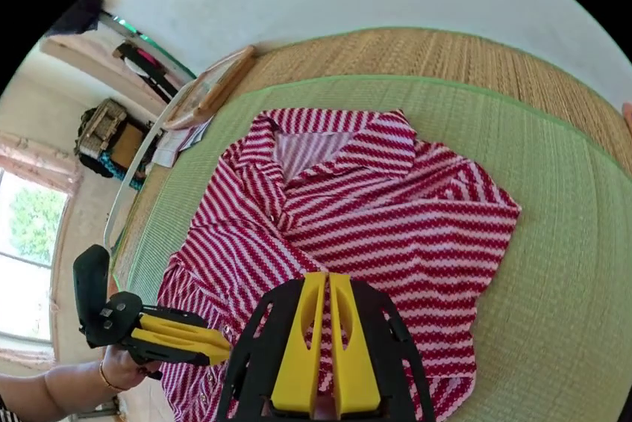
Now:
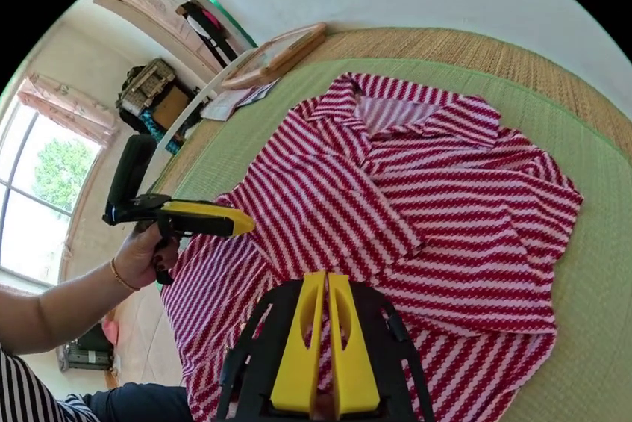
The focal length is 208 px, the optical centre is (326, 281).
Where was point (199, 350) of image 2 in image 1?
[182, 398]
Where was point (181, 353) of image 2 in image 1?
[170, 401]
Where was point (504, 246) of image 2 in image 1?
[412, 292]
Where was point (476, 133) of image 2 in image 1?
[390, 158]
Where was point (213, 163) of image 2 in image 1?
[165, 216]
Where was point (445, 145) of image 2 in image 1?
[357, 181]
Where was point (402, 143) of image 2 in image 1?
[314, 187]
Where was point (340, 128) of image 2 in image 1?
[261, 176]
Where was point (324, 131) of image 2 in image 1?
[248, 181]
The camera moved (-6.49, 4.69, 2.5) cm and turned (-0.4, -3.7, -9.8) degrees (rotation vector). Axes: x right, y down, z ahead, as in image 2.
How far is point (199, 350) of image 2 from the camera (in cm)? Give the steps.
Same point in image 1: (182, 398)
Lens distortion: too large to triangulate
Estimated depth ~ 23.7 cm
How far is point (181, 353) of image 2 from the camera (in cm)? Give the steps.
Same point in image 1: (170, 401)
Lens distortion: too large to triangulate
Estimated depth ~ 24.6 cm
